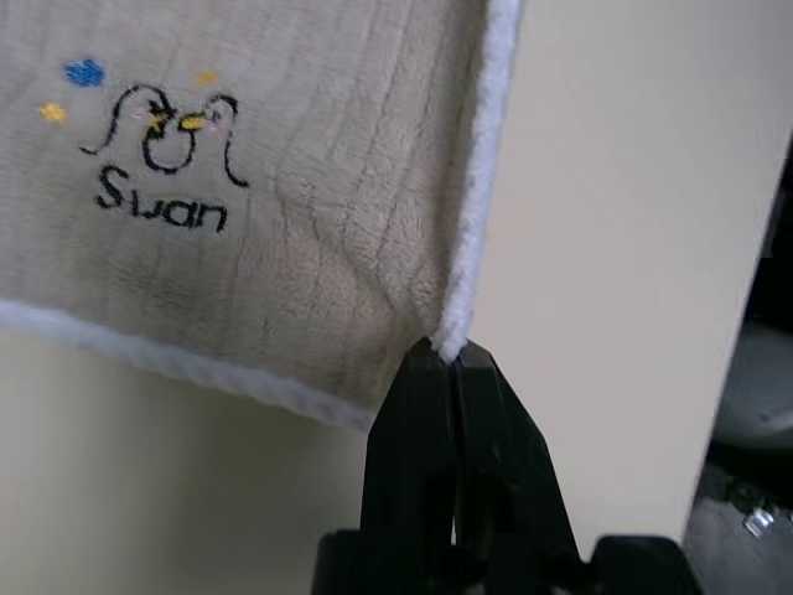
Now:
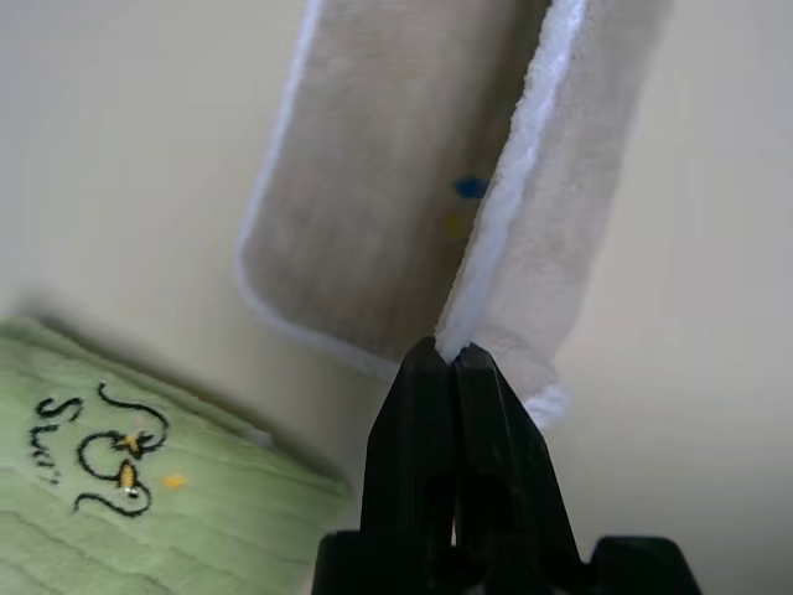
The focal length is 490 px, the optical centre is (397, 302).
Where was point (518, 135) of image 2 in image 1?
moved
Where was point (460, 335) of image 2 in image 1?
moved
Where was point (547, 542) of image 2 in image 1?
on the gripper
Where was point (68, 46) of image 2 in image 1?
out of view
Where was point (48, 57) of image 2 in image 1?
out of view
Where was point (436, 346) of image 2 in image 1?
on the gripper
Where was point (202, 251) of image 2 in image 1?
out of view
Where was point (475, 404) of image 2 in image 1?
on the gripper
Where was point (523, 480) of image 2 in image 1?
on the gripper
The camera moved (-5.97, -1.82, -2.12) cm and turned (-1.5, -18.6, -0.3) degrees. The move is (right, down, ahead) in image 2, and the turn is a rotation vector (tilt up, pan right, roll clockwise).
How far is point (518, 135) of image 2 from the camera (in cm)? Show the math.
Match in image 1: it moved, so can't triangulate
Depth by eye ≈ 9.8 cm
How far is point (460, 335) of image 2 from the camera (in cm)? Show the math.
Match in image 1: it moved, so can't triangulate
Depth by eye ≈ 10.0 cm
